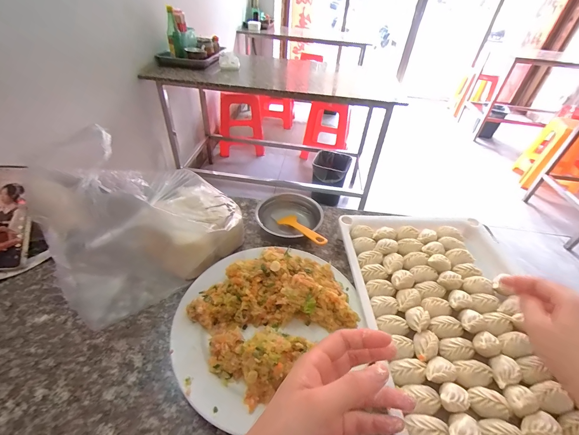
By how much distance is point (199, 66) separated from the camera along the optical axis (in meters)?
1.371

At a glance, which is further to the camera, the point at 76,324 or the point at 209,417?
the point at 76,324

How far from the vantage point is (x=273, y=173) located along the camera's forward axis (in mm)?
2250

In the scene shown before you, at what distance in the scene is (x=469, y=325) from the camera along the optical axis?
13.73 inches

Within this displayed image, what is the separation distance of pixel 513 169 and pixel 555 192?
54.8 centimetres

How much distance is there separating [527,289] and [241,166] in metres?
2.092

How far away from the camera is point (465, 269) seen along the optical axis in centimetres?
42.9

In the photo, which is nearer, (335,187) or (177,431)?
(177,431)

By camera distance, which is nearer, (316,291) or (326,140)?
(316,291)

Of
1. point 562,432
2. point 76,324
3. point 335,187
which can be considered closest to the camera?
point 562,432

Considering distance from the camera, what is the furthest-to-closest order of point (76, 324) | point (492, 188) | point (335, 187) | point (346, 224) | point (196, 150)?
point (492, 188)
point (196, 150)
point (335, 187)
point (346, 224)
point (76, 324)

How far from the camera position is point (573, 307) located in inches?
10.30

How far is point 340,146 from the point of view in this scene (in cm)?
203.7

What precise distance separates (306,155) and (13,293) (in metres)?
1.986

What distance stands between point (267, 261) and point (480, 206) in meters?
2.053

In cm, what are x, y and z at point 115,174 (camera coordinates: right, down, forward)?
(-27.3, -6.7, 43.7)

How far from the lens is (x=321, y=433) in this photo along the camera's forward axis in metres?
0.174

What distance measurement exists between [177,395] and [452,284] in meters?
0.390

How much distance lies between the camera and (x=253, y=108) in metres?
2.072

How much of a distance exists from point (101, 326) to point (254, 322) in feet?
0.674

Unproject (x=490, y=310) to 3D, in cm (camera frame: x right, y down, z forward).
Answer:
(27.4, 12.7, 38.1)

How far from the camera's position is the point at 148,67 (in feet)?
4.203

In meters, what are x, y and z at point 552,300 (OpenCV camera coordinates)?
(0.263, 0.083, 0.280)
